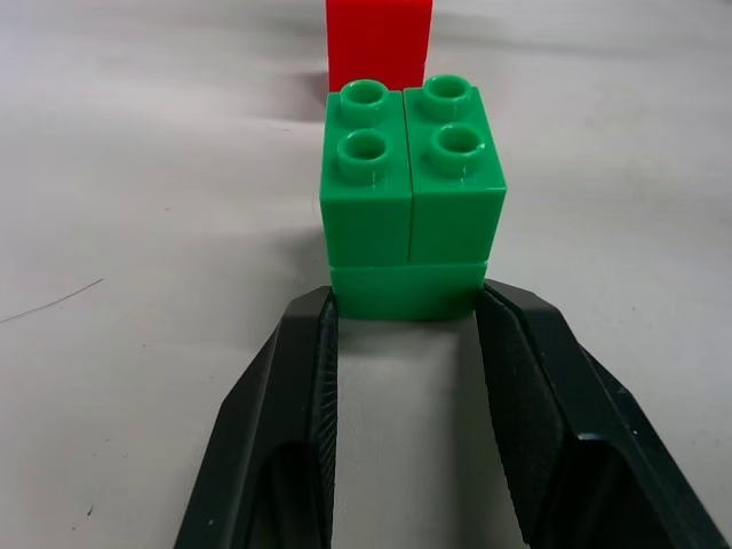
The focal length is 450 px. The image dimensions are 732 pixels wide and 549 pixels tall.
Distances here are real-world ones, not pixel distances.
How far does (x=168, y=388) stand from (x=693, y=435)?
0.107m

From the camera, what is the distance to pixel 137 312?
10.8 centimetres

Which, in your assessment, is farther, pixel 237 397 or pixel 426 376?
pixel 426 376

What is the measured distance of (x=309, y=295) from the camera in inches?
4.13

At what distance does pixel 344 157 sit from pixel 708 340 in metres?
0.092

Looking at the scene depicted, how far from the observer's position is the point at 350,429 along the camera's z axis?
0.089 meters

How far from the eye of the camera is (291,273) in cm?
10.9

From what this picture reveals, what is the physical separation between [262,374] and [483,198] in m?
0.050

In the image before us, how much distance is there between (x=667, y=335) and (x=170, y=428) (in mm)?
110

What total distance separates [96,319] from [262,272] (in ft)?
0.134

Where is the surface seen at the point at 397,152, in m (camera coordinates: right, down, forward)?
(0.006, -0.024, 0.087)

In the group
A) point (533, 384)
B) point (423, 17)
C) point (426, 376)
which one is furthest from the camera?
point (423, 17)

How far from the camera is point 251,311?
10.5cm

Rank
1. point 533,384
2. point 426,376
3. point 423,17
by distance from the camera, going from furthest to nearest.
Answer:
1. point 423,17
2. point 426,376
3. point 533,384

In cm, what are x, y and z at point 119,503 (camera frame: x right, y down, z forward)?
(-4.6, 4.3, 8.3)

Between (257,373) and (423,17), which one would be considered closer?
(257,373)

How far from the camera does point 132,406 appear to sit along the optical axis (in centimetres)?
9.4

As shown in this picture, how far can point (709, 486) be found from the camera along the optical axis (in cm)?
8.1

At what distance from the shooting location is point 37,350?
101mm

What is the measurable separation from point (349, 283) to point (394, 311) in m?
0.013

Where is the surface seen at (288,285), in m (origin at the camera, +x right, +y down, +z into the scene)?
(-0.018, 0.002, 0.107)

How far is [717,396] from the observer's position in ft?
0.305

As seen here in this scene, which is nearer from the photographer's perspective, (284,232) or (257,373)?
(257,373)
